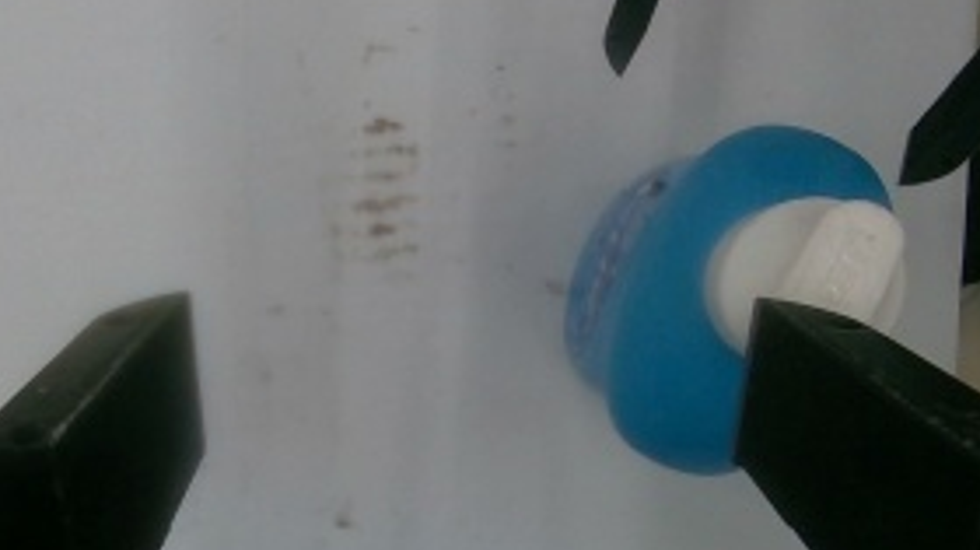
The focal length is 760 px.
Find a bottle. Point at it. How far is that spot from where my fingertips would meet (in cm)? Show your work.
Where the fingertips would meet: at (457, 366), depth ≈ 11.4 cm
Bottle: at (656, 317), depth ≈ 17.1 cm
Forward = object depth - fingertip depth = 17.1 - 11.4 = 5.7 cm
Right of the fingertips ≈ 4.9 cm
Down from the fingertips ≈ -0.7 cm
Straight-line distance = sqrt(forward^2 + right^2 + down^2) = sqrt(5.7^2 + 4.9^2 + (-0.7)^2) = 7.5 cm
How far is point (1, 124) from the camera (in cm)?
36.4
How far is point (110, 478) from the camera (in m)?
0.079
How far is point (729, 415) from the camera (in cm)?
16.6
